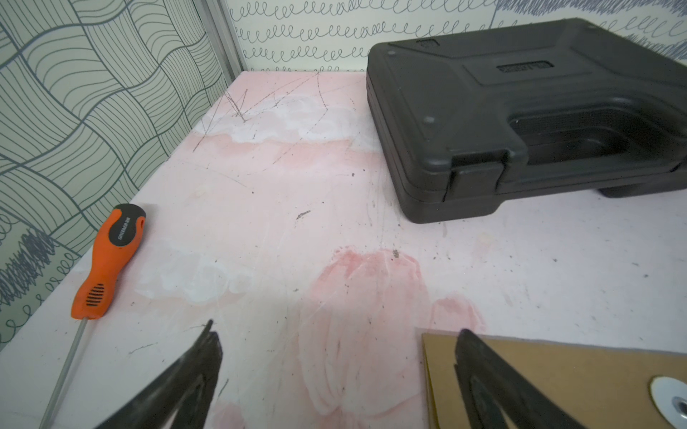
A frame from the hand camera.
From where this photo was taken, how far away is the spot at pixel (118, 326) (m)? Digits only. 0.162
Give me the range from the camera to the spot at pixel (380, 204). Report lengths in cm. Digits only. 20.3
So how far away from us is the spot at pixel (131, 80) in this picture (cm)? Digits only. 28.1
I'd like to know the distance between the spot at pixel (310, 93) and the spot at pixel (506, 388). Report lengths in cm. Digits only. 33.6
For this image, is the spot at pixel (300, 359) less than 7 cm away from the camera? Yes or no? No
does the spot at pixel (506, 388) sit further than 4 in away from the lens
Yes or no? No
